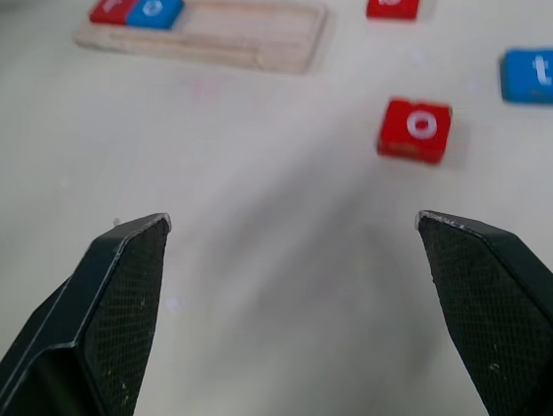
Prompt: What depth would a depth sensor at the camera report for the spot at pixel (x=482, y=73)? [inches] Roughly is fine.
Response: That's 8 in.

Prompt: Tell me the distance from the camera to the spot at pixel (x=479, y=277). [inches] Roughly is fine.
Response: The camera is 3 in from the spot at pixel (x=479, y=277).

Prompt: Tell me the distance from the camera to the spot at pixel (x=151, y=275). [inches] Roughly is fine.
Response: I'd say 3 in.

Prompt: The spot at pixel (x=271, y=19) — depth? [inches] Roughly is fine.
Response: It's 10 in away.

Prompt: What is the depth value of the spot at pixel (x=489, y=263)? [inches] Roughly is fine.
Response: 3 in.

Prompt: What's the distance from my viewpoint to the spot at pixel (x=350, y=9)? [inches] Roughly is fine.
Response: Somewhere near 9 in.

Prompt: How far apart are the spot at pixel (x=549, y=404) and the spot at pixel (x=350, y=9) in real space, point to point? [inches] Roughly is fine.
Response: I get 9 in.

